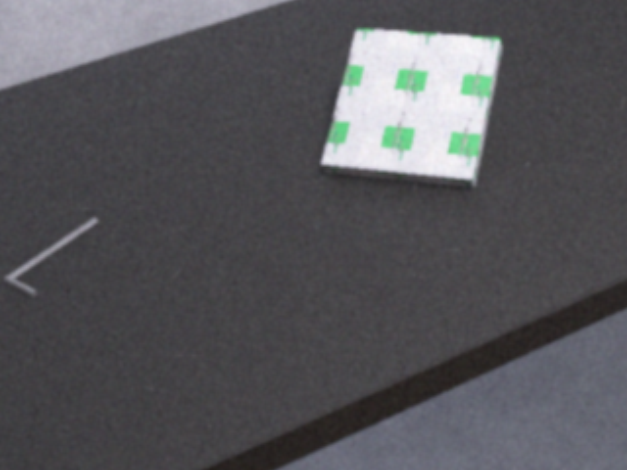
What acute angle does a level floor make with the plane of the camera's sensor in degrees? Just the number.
54
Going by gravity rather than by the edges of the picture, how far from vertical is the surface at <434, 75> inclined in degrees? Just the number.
62
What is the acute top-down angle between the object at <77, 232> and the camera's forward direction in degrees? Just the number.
44
